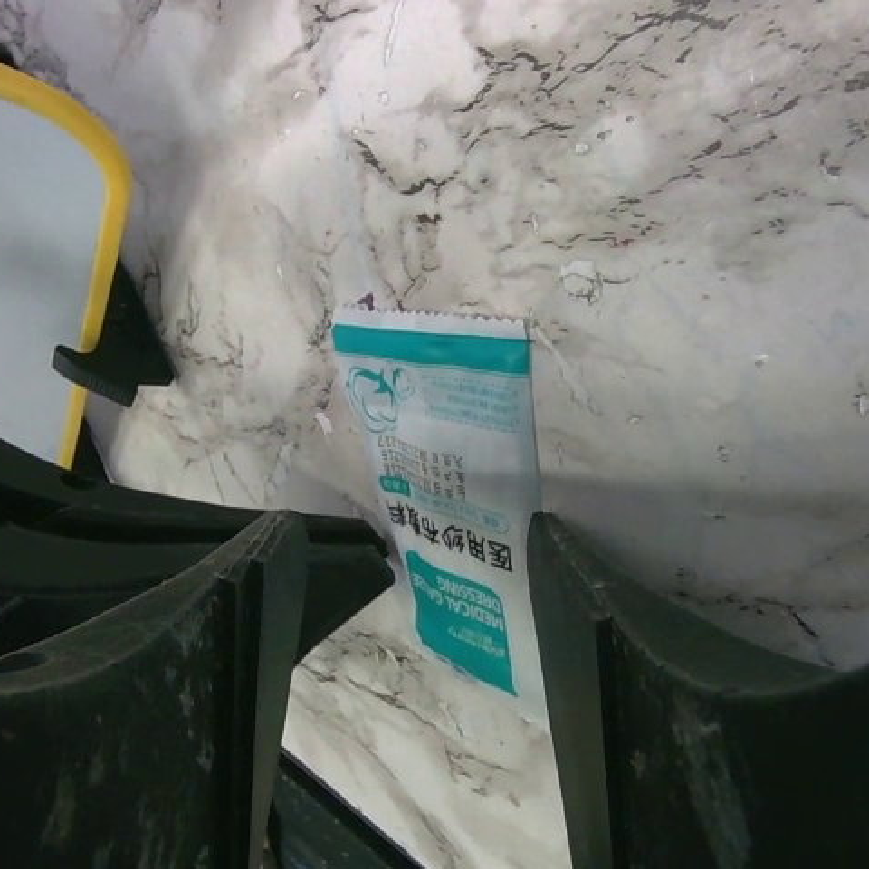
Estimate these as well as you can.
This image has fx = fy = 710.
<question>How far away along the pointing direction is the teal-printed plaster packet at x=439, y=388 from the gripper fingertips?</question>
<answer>31 millimetres</answer>
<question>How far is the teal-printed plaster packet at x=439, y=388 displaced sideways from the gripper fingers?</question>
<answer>right 5 millimetres</answer>
